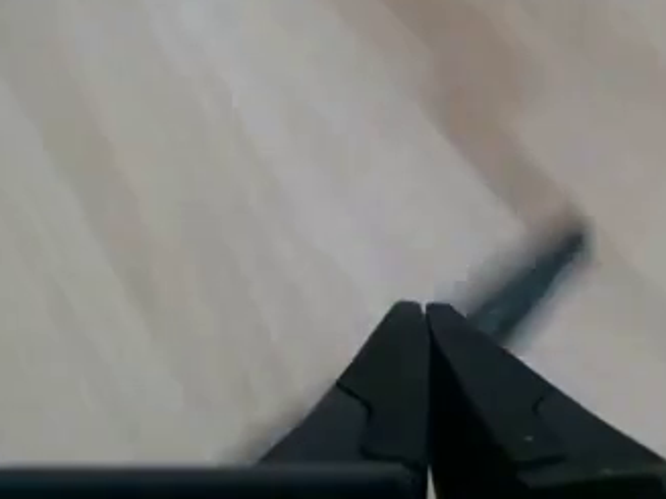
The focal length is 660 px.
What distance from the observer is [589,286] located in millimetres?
353

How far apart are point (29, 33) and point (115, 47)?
0.204ft

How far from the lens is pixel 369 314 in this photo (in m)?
0.362

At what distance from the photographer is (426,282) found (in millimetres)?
364

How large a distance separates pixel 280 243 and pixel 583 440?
1.056 feet

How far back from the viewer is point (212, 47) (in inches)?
16.67

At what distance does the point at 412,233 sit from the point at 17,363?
231 mm

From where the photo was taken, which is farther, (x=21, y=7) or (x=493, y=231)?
(x=21, y=7)

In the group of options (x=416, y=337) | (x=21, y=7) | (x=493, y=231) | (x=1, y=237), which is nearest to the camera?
(x=416, y=337)

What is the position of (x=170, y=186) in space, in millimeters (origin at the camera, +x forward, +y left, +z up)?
(398, 96, 38)

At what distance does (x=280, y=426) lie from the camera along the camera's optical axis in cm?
35.1

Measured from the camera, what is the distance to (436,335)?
0.301ft

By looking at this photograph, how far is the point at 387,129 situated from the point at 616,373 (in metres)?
0.186

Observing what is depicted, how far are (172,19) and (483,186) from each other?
9.11 inches

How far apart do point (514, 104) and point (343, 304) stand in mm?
158

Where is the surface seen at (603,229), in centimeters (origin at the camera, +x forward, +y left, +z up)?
(36.2, -15.2, 1.1)

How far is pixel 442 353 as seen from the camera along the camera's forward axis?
8.6 cm

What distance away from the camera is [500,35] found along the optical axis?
1.325 feet

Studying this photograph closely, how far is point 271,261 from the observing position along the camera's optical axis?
14.84 inches

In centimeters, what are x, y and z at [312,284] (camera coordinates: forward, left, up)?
(37.0, 1.1, -1.9)

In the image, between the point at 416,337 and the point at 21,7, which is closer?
the point at 416,337

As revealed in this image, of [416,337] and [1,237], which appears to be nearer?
[416,337]

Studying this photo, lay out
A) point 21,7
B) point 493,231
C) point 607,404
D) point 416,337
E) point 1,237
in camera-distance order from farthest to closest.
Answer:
point 21,7
point 1,237
point 493,231
point 607,404
point 416,337
